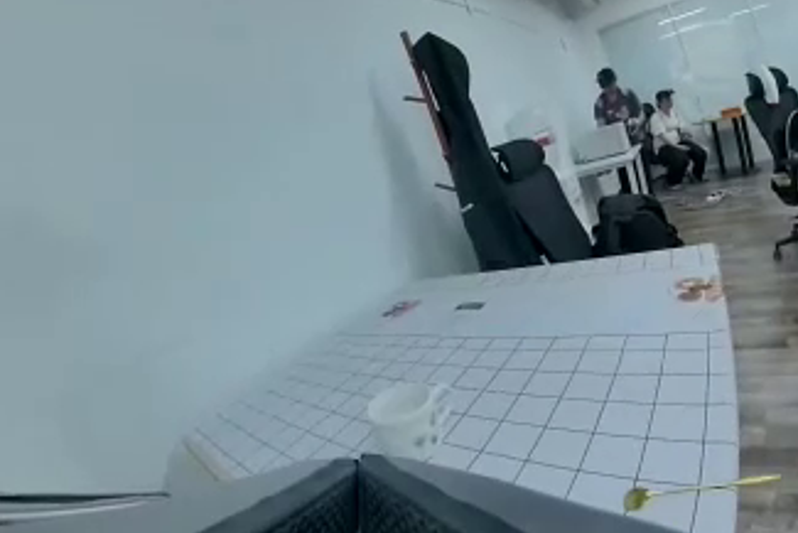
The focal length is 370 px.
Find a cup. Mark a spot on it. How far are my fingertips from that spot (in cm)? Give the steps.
Where the fingertips would meet: pixel (344, 442), depth ≈ 10.7 cm
Cup: pixel (406, 421), depth ≈ 47.5 cm
Ahead = object depth − fingertip depth = 47.5 − 10.7 = 36.8 cm
Right of the fingertips ≈ 5.9 cm
Down from the fingertips ≈ 15.3 cm
Total distance = √(ahead² + right² + down²) = √(36.8² + 5.9² + 15.3²) = 40.3 cm
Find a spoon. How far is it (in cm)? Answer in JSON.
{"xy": [639, 499], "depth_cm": 29.8}
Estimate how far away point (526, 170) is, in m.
1.530
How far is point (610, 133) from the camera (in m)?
2.859
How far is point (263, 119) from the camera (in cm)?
114.2
